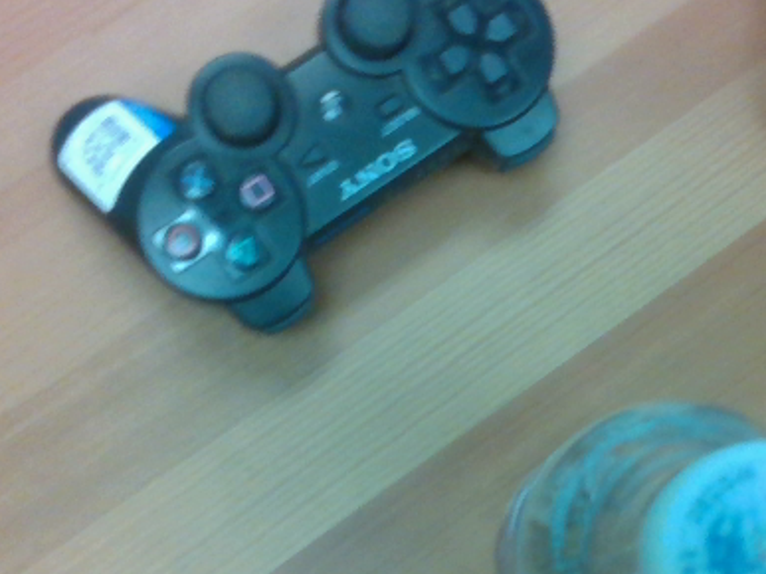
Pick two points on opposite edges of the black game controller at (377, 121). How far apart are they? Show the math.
True size: about 13.8 cm
Edges: (132, 239), (551, 38)
Size in pixels = sqrt((551 - 132)^2 + (239 - 38)^2) = 465 px
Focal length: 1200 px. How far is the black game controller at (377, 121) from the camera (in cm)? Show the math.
Depth = focal length * true size / size in pixels = 1200 * 13.8 / 465 = 35.6 cm
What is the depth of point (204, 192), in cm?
34.7
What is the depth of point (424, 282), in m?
0.392
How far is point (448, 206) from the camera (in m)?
0.396
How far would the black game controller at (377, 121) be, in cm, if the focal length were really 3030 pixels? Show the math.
Depth = focal length * true size / size in pixels = 3030 * 13.8 / 465 = 89.9 cm
